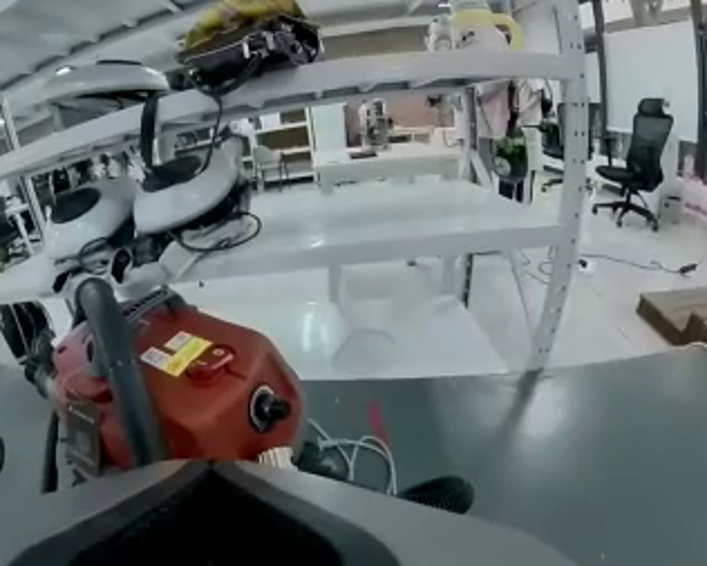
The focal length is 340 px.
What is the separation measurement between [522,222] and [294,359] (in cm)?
79.2

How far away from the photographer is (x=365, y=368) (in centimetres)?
110.5

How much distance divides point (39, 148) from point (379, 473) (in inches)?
43.53

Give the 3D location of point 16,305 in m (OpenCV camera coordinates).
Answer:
(-1.657, 0.114, 1.120)

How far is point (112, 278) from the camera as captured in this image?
69.6 centimetres

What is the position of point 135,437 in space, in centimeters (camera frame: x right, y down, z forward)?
(-15.1, 11.8, 19.7)

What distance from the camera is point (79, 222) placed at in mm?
727

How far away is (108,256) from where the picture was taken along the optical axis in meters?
0.77

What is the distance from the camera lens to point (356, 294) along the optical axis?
62.90 inches

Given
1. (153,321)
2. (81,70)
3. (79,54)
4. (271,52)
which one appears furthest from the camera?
(79,54)

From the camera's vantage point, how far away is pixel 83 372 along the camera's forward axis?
0.25 metres

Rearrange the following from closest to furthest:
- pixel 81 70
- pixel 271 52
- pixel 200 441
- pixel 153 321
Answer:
pixel 200 441
pixel 153 321
pixel 271 52
pixel 81 70

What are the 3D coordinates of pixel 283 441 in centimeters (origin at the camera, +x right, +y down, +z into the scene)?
(-6.1, 15.8, 31.3)

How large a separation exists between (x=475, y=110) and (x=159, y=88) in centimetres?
109.7

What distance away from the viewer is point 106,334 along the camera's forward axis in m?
0.23

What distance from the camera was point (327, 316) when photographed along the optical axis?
1.42 meters

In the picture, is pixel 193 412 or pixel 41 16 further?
pixel 41 16

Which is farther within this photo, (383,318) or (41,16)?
(383,318)

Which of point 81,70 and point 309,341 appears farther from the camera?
point 309,341

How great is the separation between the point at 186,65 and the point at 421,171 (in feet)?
3.33

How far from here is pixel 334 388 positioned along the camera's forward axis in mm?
866

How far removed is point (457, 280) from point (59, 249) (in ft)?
4.90

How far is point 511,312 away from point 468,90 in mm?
888
